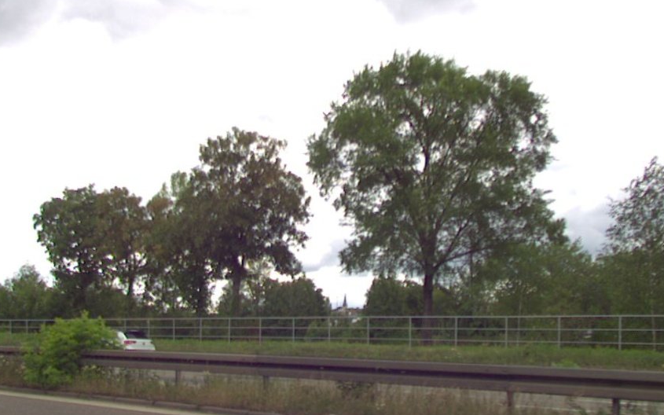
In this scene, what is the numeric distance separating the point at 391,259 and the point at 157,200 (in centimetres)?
2047

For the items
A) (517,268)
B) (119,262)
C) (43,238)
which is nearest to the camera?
(517,268)

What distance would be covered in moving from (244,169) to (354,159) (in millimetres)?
9157

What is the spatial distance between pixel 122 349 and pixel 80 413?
3712 mm

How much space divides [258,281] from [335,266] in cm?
744

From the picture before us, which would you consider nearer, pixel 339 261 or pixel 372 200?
pixel 372 200

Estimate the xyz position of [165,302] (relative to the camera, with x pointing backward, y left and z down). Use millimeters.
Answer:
(-56763, 12334, 6727)

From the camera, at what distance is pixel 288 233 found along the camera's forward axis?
43.9m

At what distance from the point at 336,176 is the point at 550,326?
11007 mm

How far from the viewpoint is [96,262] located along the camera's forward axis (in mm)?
52513

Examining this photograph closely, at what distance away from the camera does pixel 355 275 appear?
139 ft

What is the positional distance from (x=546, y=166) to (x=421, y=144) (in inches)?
220

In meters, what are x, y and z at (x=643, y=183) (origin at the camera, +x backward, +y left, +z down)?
(-35.34, -13.22, -0.90)

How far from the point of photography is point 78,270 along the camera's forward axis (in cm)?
5371

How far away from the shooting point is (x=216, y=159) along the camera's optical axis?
1653 inches

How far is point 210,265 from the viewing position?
44.2 metres

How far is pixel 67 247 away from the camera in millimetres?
51287

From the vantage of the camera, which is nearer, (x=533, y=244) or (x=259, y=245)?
(x=533, y=244)

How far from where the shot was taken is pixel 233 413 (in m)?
10.8

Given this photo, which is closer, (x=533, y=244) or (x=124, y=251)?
(x=533, y=244)

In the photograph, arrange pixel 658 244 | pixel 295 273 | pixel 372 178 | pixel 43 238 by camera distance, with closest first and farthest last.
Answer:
pixel 658 244 → pixel 372 178 → pixel 295 273 → pixel 43 238

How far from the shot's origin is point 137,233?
48309mm

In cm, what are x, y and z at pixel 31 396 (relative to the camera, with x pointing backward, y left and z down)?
(-1335, 539, 326)
